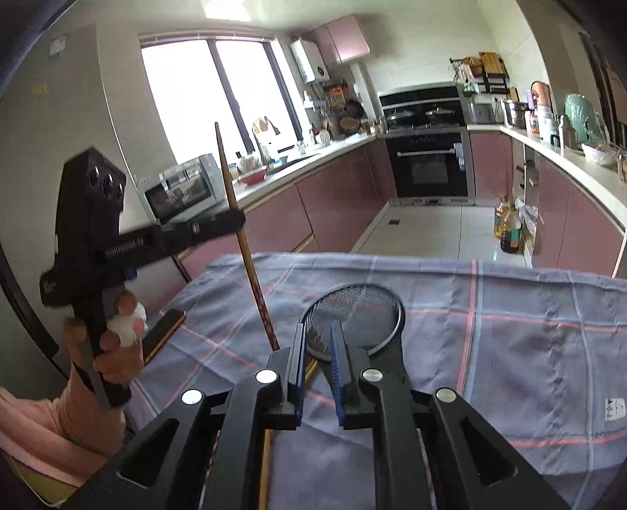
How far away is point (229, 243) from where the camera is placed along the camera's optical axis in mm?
901

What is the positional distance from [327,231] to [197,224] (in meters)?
1.355

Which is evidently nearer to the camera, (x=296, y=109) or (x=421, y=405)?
(x=421, y=405)

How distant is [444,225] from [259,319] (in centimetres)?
193.2

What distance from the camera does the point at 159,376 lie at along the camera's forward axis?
320mm

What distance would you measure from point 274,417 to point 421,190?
98.41 inches

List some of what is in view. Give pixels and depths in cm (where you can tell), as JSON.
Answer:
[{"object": "dark phone-like slab", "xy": [163, 331], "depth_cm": 41.8}, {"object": "mesh cup", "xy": [354, 313]}, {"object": "grey-blue checked cloth", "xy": [510, 334], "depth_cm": 19.7}]

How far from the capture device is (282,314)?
371 millimetres

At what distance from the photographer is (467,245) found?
1.494 meters

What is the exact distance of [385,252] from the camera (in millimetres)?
1755

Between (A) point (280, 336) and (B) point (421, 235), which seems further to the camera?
(B) point (421, 235)

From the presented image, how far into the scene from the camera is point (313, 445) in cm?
18.9

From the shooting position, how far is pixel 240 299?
0.447 m

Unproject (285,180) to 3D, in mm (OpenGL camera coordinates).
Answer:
(-148, 456, -1136)

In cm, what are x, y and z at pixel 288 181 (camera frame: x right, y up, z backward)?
(-13.5, 45.8, -115.9)

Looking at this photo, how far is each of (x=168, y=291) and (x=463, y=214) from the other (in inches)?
88.77

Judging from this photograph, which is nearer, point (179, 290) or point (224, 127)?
point (179, 290)

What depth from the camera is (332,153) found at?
1461 mm
